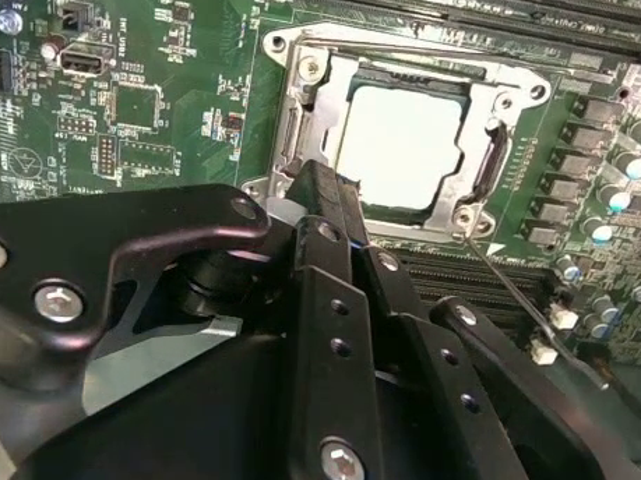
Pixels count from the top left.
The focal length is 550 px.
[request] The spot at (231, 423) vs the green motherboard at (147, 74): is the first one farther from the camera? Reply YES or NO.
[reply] NO
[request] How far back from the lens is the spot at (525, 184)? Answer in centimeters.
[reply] I'd say 22.2 cm.
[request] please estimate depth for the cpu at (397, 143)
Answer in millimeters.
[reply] Estimated at 199 mm.
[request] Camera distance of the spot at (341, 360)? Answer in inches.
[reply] The spot at (341, 360) sits about 3.2 in away.
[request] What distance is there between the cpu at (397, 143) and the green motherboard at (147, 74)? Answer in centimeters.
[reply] Around 9.1 cm.
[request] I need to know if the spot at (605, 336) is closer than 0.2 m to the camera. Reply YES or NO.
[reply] NO
